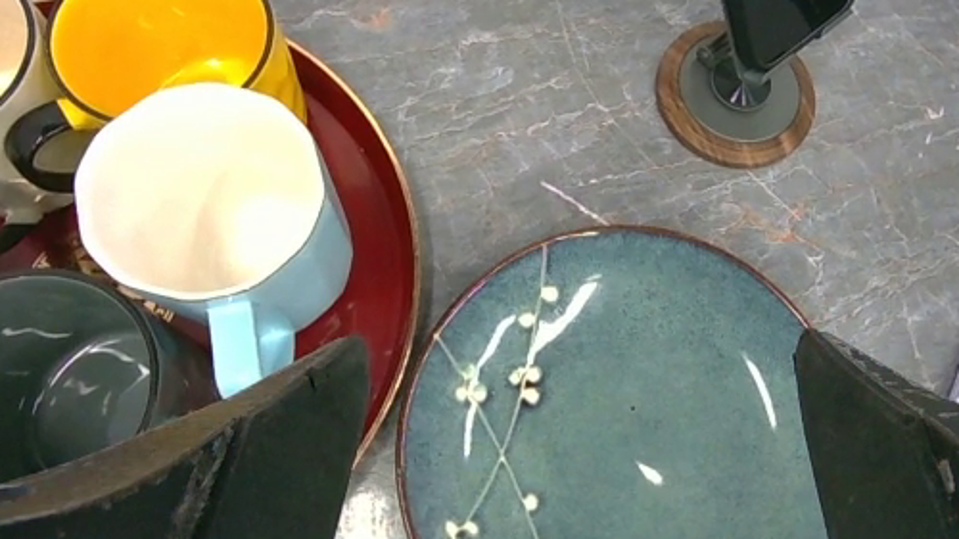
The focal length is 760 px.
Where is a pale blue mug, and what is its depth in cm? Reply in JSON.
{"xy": [210, 213], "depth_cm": 26.0}
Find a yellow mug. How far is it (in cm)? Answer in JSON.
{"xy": [163, 16], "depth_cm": 33.1}
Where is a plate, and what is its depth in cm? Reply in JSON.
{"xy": [610, 511], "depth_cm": 35.0}
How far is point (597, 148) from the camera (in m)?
0.415
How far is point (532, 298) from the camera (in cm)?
36.6
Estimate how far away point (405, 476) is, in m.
0.325
